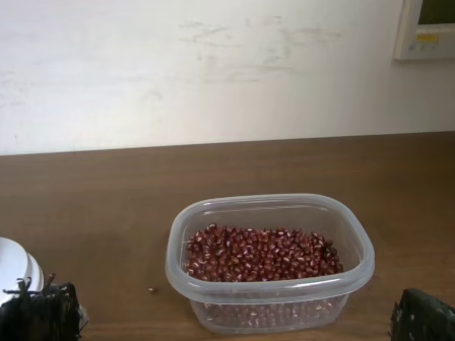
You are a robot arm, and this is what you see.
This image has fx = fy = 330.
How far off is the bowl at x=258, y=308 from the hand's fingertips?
Distance is 16.1 cm.
